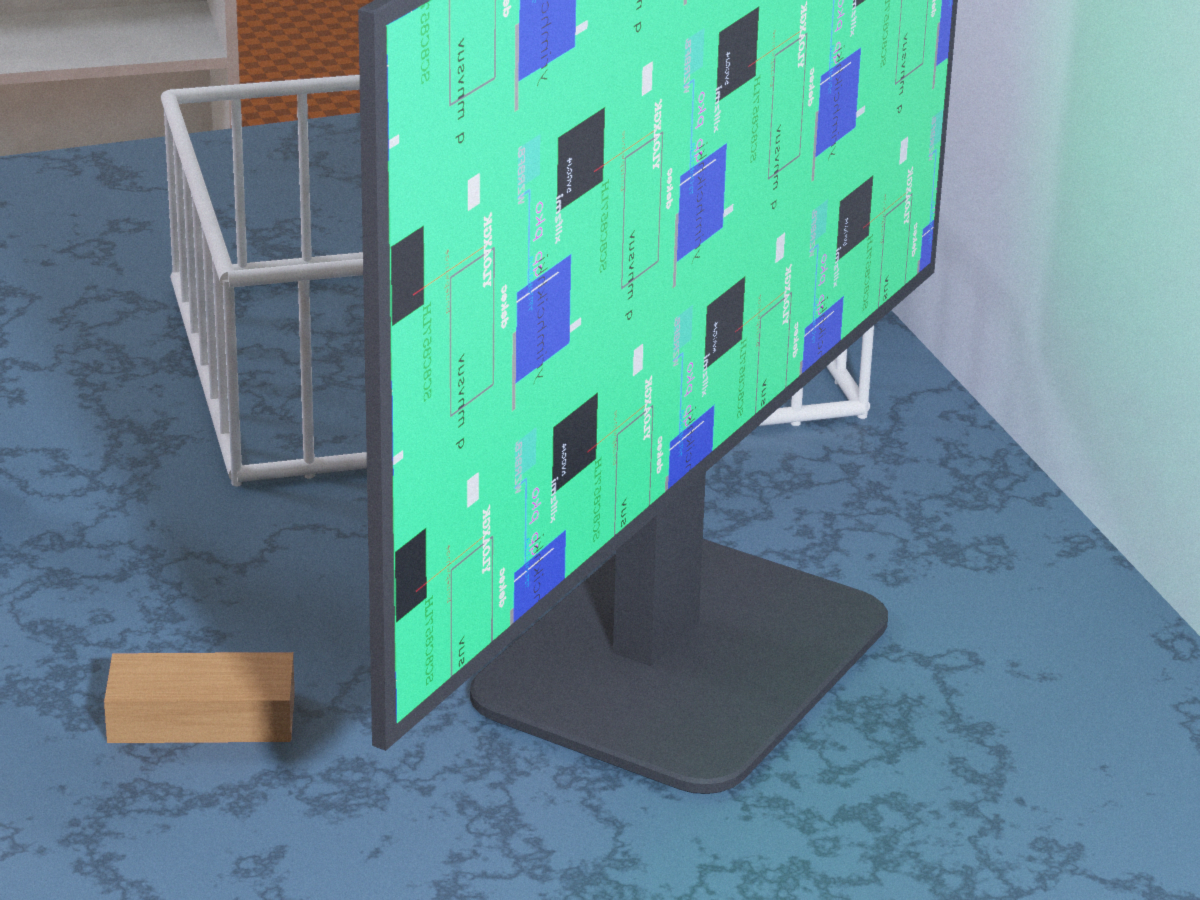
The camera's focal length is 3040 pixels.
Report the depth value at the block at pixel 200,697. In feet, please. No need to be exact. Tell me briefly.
Depth: 5 ft.

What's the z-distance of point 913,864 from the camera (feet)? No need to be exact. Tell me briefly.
Roughly 5 ft from the viewpoint.

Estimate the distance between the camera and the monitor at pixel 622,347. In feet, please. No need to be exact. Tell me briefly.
Somewhere near 5 ft.

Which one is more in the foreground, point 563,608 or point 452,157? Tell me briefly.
Point 452,157 is closer to the camera.

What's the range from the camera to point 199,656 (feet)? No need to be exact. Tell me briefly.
I'd estimate 5 ft.

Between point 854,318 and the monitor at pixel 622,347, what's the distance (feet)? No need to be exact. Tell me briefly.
Around 1 ft.

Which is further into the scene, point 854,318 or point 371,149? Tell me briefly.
Point 854,318 is farther.

